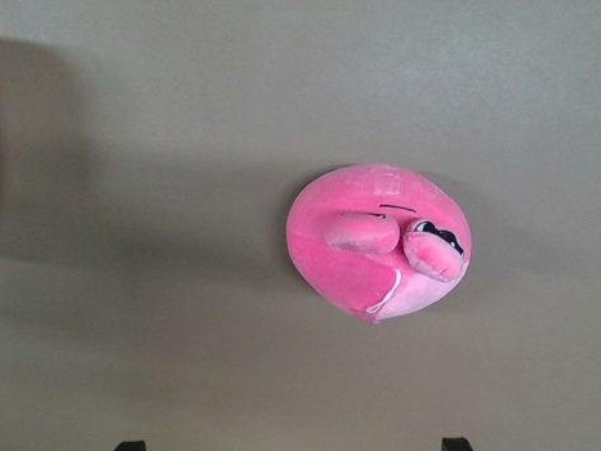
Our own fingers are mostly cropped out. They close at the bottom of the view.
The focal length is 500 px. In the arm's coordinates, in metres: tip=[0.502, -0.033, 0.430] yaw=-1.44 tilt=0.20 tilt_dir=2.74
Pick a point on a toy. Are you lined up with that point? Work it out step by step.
Toy: pixel (375, 240)
Where the gripper would land: (343, 253)
Offset right in the picture ≈ 0.026 m
Offset up in the picture ≈ 0.014 m
Picture right, in the arm's axes = (cos(yaw), sin(yaw)) = (cos(-1.44), sin(-1.44)) = (0.130, -0.991)
Picture up, in the arm's axes = (-sin(yaw), cos(yaw)) = (0.991, 0.130)
Move = offset right × picture right + offset up × picture up = 0.026 × (0.130, -0.991) + 0.014 × (0.991, 0.130) = (0.017, -0.024) m
Goal = tip + move = (0.502, -0.033) + (0.017, -0.024) = (0.519, -0.057) m
Distance to move = √(0.017² + (-0.024)²) = 0.029 m
Lined up (within 0.02 m)? 0.029 ≥ 0.02, so no
